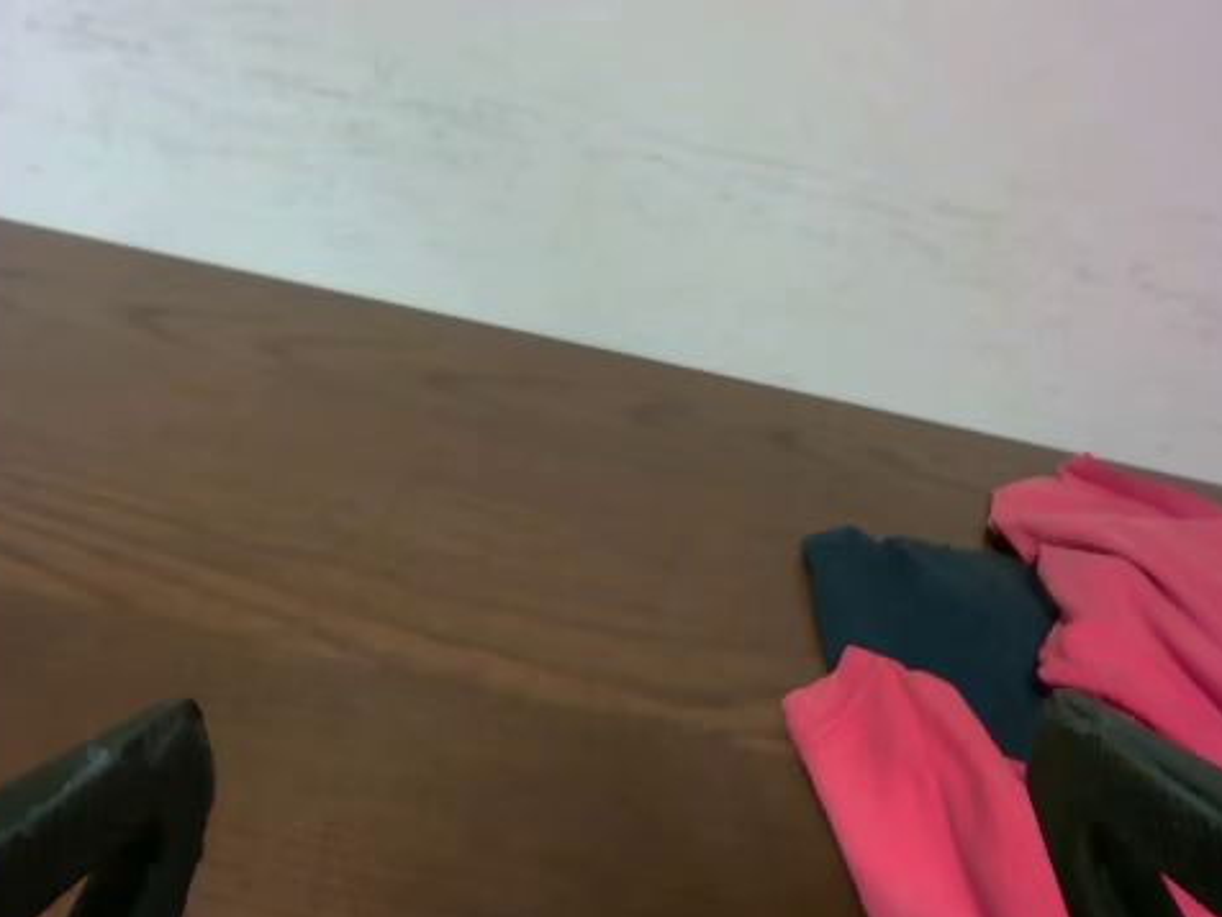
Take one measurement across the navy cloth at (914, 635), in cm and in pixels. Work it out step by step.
Real size ≈ 9.8 cm
Opposite edges: (813, 619), (1036, 656)
Apparent size = √((1036 - 813)² + (656 - 619)²) = 226 px
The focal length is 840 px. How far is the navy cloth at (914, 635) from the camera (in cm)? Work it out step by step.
Distance = focal length × real size / apparent size = 840 × 9.8 / 226 = 36.4 cm
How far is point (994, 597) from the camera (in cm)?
40.3
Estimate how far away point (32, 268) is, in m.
0.556
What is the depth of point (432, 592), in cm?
36.3
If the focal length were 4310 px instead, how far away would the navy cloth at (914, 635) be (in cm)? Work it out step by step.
Distance = focal length × real size / apparent size = 4310 × 9.8 / 226 = 186.9 cm
